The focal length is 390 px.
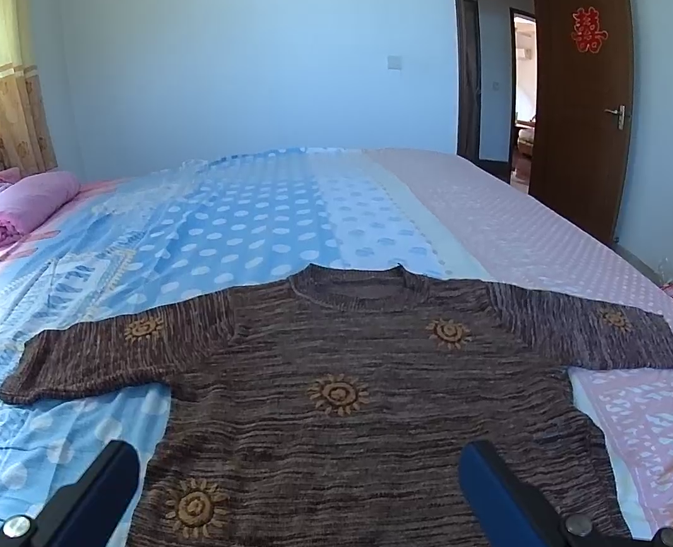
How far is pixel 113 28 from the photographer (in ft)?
5.632

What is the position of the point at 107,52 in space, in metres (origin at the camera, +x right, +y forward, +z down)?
(-1.321, 1.775, -1.431)

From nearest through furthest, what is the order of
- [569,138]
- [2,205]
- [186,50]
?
[2,205] → [186,50] → [569,138]

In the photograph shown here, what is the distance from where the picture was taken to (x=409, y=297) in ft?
1.572

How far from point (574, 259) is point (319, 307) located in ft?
1.567

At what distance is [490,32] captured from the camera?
3.390 m

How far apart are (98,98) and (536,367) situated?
2.557 metres

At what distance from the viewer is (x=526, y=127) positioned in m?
3.951

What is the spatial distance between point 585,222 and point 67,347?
2.745 metres

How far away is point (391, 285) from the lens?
50.4 centimetres

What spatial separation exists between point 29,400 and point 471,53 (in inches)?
174.79

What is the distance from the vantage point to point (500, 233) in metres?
0.693

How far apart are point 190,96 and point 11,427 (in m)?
2.196

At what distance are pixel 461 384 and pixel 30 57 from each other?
223.2 centimetres

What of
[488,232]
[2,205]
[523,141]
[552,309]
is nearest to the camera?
[552,309]

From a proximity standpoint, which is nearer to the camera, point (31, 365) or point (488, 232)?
point (31, 365)

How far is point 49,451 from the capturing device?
0.248m

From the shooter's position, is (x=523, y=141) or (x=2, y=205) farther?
(x=523, y=141)

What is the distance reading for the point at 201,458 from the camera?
0.265 m

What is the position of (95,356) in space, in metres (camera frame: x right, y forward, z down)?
(-0.278, 0.376, 0.088)

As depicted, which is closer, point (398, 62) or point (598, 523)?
point (598, 523)

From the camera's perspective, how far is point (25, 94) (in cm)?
124.9

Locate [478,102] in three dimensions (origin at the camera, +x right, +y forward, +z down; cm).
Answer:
(156.8, 373.8, -190.0)
